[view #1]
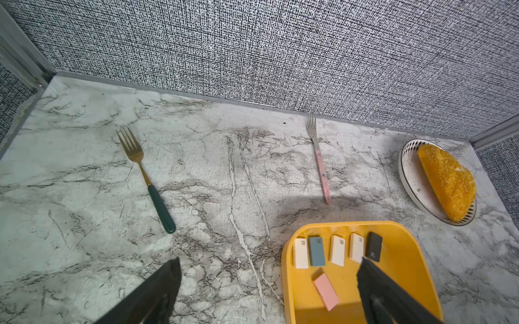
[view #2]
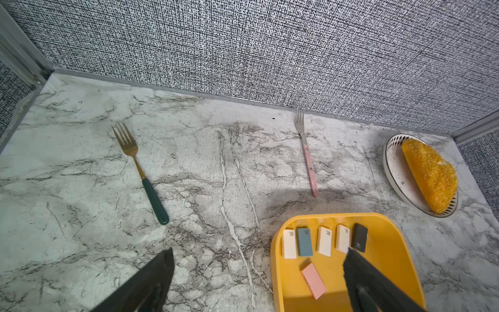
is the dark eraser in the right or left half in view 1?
right
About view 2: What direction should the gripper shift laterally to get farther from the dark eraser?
left
